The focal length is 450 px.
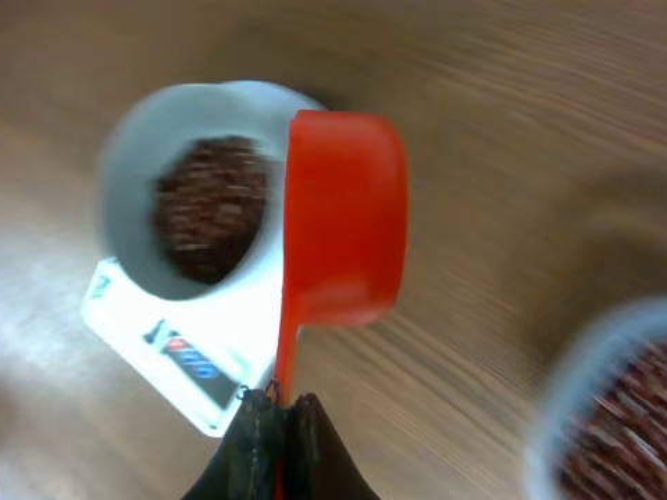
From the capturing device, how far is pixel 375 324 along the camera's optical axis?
0.287 meters

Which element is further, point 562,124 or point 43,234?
point 43,234

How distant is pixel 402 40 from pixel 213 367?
24.9cm

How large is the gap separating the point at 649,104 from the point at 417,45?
13.3 centimetres

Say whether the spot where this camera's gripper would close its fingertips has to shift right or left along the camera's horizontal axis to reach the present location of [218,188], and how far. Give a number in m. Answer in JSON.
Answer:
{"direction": "left", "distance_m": 0.061}

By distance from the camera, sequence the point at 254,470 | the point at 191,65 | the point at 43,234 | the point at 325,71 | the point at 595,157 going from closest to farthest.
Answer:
the point at 254,470
the point at 595,157
the point at 325,71
the point at 191,65
the point at 43,234

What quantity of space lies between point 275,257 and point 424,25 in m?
0.179

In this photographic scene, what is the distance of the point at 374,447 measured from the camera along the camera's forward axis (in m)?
0.280

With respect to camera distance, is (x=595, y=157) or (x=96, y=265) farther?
(x=96, y=265)

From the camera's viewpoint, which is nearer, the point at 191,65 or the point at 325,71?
the point at 325,71

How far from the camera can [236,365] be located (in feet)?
0.948

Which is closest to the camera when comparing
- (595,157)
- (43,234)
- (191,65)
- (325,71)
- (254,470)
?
(254,470)

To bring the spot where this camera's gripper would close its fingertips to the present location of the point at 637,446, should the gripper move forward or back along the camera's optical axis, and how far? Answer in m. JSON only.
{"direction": "forward", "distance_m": 0.106}

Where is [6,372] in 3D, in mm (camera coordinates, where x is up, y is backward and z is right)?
(-111, -377, -295)

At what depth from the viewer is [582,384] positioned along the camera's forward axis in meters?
0.187

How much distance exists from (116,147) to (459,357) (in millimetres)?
237

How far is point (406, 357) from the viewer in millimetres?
279

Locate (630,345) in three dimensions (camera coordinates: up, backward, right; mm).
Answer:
(-38, -188, 116)

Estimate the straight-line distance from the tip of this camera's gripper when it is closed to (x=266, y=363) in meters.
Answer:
0.195

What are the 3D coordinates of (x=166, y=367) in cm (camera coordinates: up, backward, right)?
(-8.3, -31.0, -11.9)

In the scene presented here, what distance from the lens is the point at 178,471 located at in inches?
12.51

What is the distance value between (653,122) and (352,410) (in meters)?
0.233

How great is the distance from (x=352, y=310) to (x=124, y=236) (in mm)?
208

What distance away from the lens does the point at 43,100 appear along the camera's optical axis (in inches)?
15.53

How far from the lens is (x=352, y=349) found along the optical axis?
28.9cm

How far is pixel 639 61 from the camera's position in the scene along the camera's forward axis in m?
0.260

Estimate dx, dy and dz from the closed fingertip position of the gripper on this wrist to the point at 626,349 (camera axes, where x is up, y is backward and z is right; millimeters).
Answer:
(-5, -95, 125)
